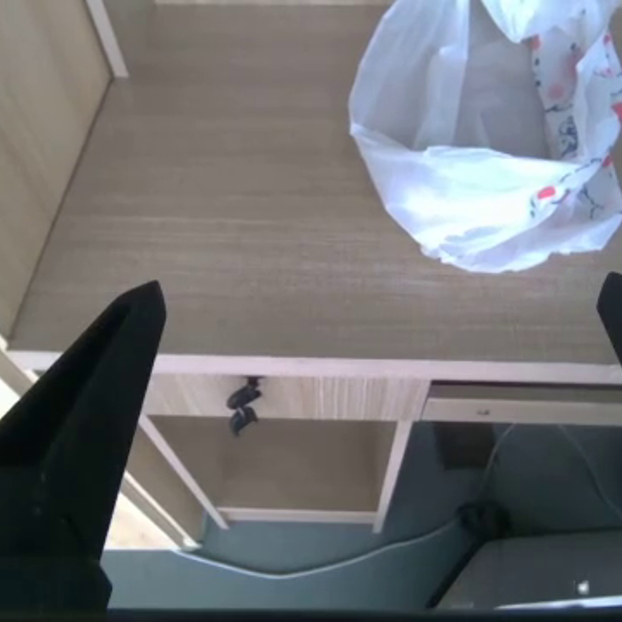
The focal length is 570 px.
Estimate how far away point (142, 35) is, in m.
0.624
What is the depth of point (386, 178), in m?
0.448
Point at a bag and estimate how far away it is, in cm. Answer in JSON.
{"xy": [489, 94], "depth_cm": 56.7}
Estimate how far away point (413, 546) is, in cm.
102.7
